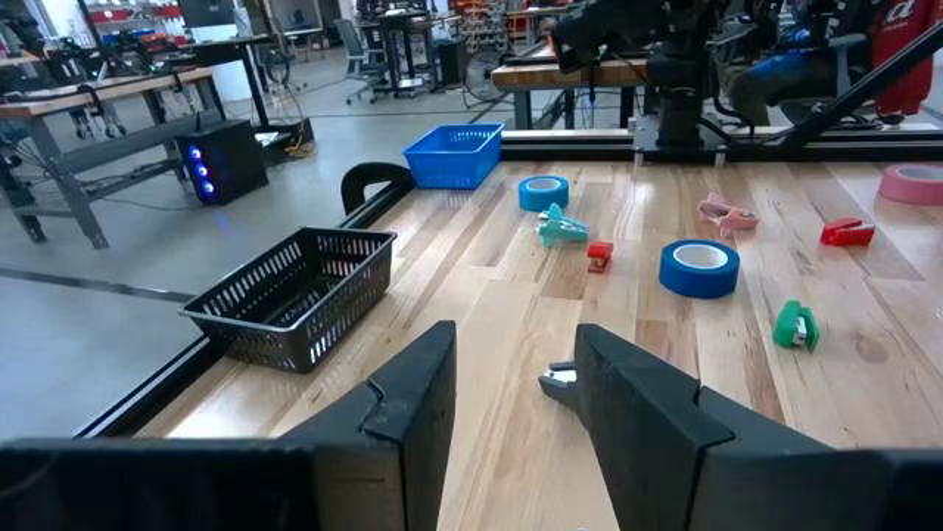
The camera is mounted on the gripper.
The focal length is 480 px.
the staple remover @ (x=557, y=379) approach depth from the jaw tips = 0.173 meters.
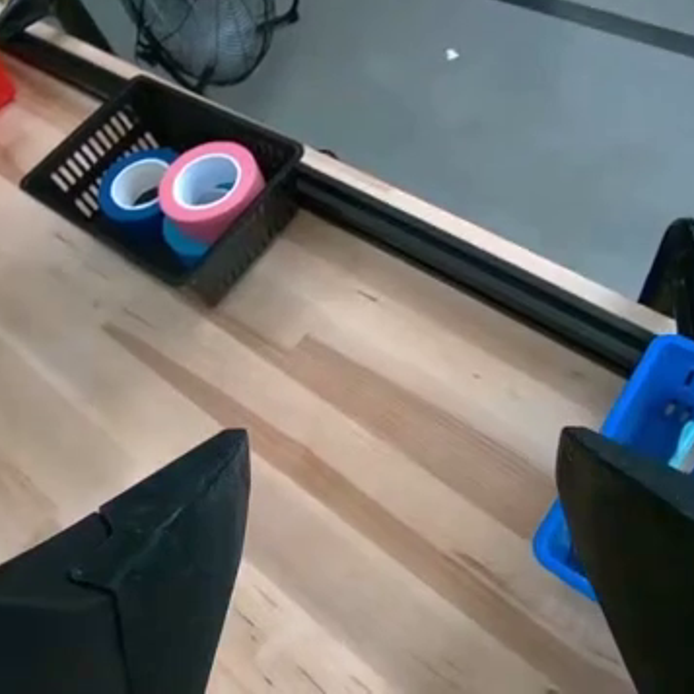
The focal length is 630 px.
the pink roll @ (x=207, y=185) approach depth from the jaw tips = 0.305 meters.
